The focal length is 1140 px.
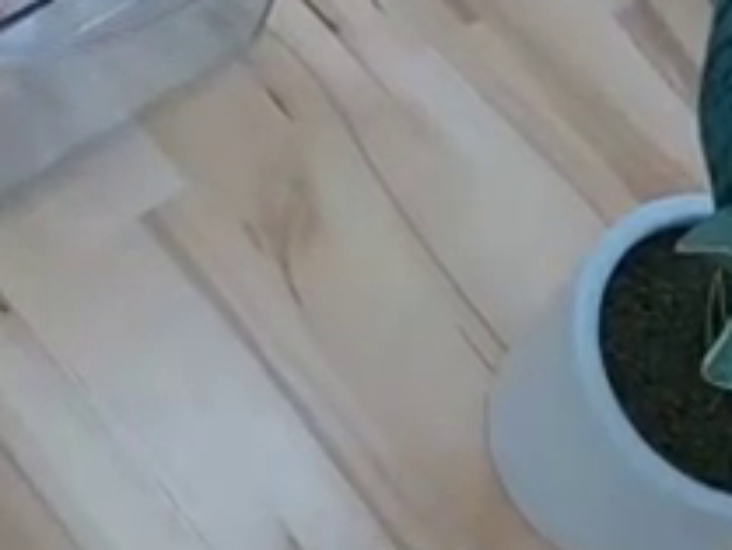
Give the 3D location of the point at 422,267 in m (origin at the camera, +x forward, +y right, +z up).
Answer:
(0.388, 0.019, 0.001)

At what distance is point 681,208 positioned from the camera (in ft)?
1.07

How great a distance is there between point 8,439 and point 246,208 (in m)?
0.11

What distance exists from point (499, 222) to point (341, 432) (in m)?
0.10

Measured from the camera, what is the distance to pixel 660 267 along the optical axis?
320mm

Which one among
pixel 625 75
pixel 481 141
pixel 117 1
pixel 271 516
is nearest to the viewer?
pixel 117 1

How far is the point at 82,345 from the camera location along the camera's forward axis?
34.9 centimetres

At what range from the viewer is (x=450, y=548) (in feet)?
1.13

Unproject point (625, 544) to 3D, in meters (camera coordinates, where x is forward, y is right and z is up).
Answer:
(0.327, 0.076, -0.079)

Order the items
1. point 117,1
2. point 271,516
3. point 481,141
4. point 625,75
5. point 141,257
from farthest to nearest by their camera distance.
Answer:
point 625,75, point 481,141, point 141,257, point 271,516, point 117,1

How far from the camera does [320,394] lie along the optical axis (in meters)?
0.36

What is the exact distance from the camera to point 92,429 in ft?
1.11

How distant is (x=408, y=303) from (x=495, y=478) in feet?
0.21

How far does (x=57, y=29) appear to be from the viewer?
0.29m

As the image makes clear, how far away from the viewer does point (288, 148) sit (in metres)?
0.40

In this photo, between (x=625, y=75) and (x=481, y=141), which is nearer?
(x=481, y=141)

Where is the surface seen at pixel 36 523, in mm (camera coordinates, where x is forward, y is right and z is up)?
(321, -96, -72)

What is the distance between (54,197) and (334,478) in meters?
0.13

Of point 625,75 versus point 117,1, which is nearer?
point 117,1

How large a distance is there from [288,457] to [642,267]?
0.12m

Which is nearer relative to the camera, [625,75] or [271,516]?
[271,516]

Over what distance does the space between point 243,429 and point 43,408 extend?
6.1cm

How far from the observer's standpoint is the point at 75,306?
0.35 meters
